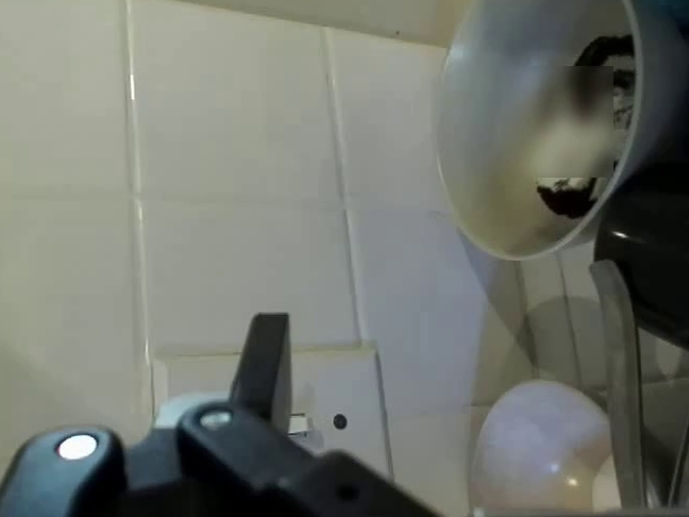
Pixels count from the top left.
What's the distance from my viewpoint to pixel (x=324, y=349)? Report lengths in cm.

I'd estimate 38.8 centimeters.

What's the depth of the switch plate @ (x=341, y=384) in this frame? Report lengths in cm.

It's roughly 38.3 centimeters from the lens.

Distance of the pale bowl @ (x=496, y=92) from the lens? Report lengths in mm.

Looks like 427 millimeters.

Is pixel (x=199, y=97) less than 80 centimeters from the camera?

Yes.

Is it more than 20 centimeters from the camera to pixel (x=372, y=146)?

Yes.

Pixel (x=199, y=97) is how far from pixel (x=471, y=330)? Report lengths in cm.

About 19.2 centimeters.

